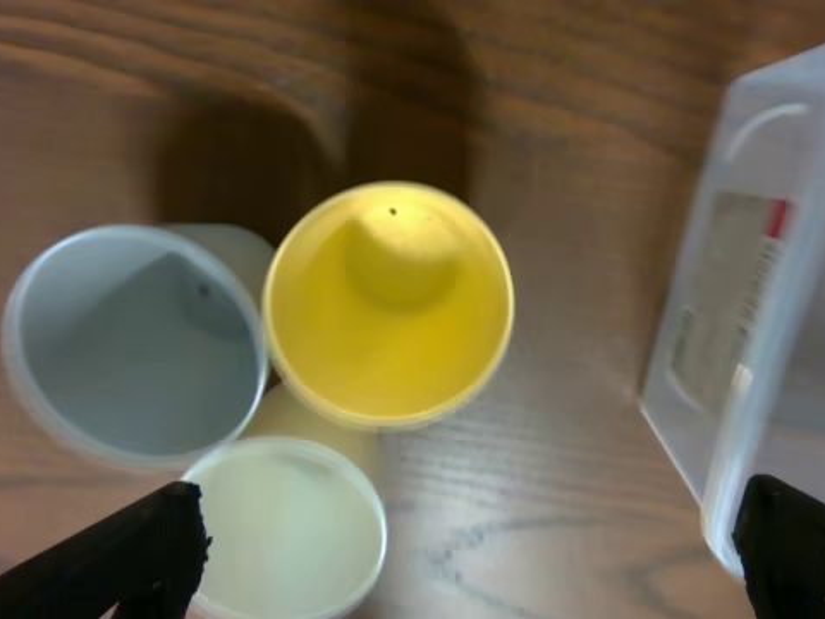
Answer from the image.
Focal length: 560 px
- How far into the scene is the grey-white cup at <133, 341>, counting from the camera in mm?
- The depth is 223 mm.
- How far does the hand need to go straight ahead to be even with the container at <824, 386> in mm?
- 167 mm more.
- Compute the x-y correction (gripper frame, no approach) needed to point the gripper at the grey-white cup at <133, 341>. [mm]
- Shift 131 mm left and 37 mm down.
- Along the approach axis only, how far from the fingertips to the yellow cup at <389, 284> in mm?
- Approx. 159 mm.
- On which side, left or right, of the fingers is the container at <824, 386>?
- Right, I think.
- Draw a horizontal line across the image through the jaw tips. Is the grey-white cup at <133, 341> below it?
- No.
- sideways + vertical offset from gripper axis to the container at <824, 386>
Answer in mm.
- Move 186 mm right and 87 mm down.
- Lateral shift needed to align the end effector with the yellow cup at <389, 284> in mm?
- Best guess: 31 mm left.
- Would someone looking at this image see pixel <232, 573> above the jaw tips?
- No.
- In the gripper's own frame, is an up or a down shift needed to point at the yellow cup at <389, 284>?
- It's down.
